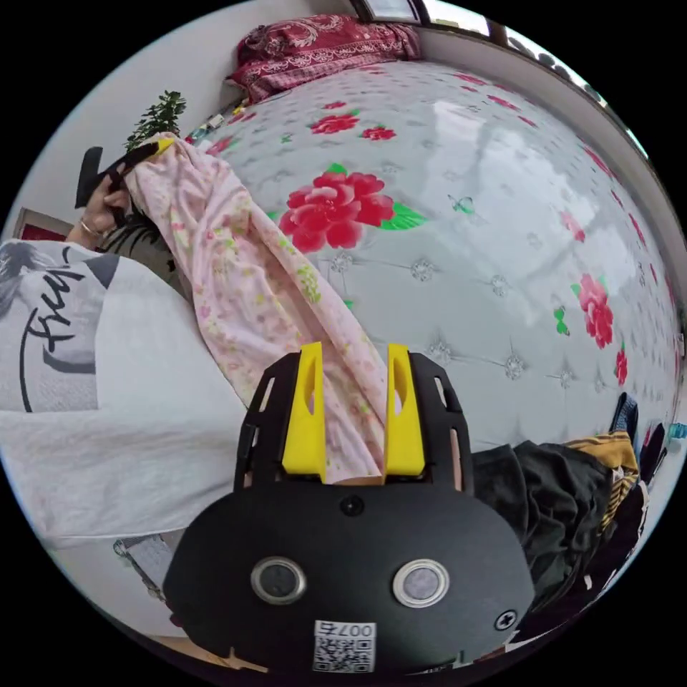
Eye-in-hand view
In terms of distance to the camera, between the point at column 407, row 443 and the point at column 393, row 217 the larger belongs to the point at column 393, row 217.
The depth of the point at column 280, row 527 is 3.8 cm.
Depth-wise, of the point at column 330, row 204 and the point at column 406, row 421, the nearer is the point at column 406, row 421.
Along the camera's viewing axis, the point at column 338, row 189 is 31.7 cm out.
Straight-line distance, the point at column 280, row 527 to the point at column 407, row 443: 4.8 cm.
Along the camera's viewing axis, the point at column 323, row 192 is 31.8 cm out.
